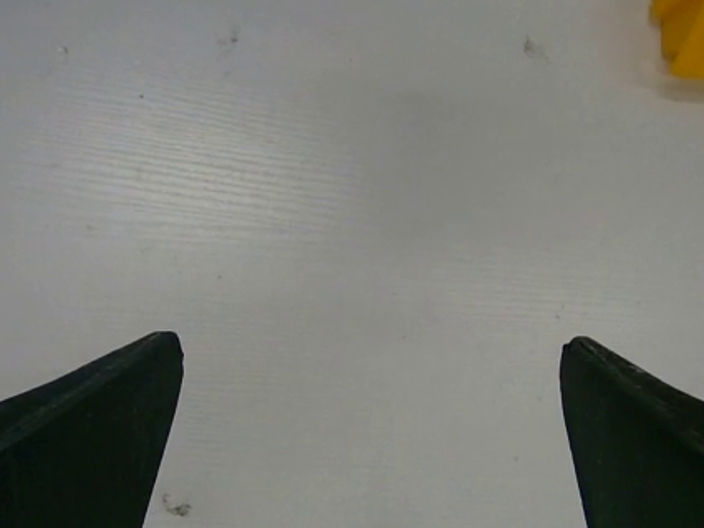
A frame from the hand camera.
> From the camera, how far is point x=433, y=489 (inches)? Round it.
15 in
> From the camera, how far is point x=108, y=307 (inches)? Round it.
14 in
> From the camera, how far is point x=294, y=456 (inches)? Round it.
14 in
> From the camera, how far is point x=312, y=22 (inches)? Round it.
16 in
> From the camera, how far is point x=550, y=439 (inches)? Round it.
15 in
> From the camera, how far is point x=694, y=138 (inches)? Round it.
17 in
